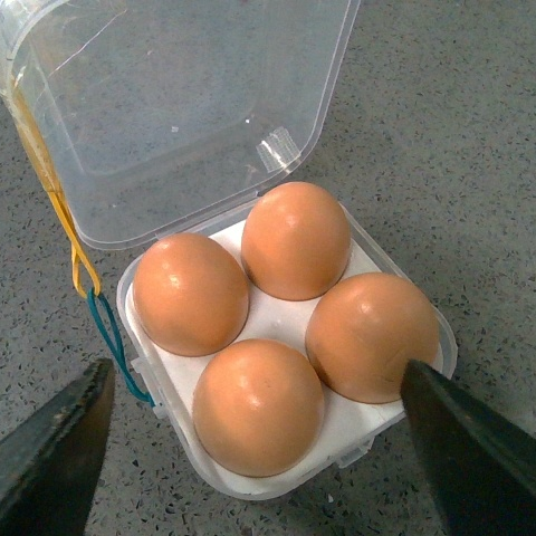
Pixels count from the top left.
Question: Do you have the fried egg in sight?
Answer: No

